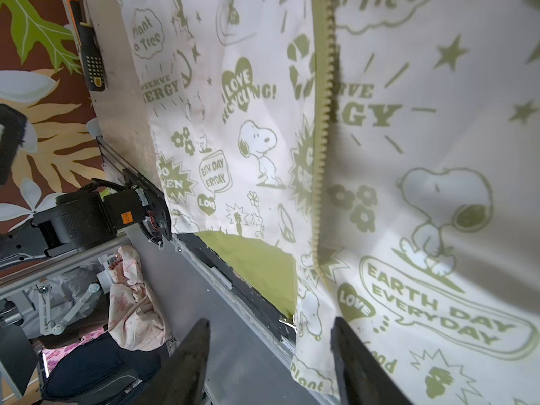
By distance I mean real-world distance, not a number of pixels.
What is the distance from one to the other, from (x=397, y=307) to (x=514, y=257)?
0.216 feet

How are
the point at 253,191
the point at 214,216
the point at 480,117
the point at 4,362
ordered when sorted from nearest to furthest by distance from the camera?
1. the point at 480,117
2. the point at 253,191
3. the point at 214,216
4. the point at 4,362

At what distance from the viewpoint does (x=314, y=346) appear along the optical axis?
173mm

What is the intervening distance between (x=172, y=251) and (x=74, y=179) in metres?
0.394

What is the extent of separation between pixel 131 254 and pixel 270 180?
662 mm

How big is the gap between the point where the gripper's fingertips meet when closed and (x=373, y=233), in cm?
7.8

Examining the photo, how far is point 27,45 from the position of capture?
46.6cm

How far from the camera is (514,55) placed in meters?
0.072

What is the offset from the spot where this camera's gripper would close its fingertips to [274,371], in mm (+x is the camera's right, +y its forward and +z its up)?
(6, 204, -157)

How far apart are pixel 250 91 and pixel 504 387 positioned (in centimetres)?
20.6

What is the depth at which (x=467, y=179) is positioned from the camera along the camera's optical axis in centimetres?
9.1

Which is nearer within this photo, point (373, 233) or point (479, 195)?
point (479, 195)

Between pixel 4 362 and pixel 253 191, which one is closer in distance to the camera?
pixel 253 191

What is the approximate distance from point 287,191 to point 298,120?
0.047m

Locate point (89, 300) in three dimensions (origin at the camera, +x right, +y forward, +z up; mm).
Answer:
(-968, 1214, -492)

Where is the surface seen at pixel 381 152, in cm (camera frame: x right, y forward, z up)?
(5.4, 11.1, 2.3)

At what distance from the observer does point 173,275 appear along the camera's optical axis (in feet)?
1.619

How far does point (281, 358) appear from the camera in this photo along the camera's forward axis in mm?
267

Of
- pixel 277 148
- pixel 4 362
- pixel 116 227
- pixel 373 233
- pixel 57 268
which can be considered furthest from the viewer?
pixel 4 362

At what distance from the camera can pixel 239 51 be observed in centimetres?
15.3

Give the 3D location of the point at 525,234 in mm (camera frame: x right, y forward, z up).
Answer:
(94, 84, -11)

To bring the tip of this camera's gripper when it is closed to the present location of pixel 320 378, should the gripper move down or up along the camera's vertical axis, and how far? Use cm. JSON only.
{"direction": "down", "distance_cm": 7.8}

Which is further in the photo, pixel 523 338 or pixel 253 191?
pixel 253 191

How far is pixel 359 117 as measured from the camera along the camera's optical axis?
0.364 feet

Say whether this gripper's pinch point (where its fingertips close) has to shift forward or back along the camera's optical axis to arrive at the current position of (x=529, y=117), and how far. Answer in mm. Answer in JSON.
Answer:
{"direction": "back", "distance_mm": 21}

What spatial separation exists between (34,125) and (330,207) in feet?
2.297

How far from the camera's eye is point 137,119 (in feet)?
1.189
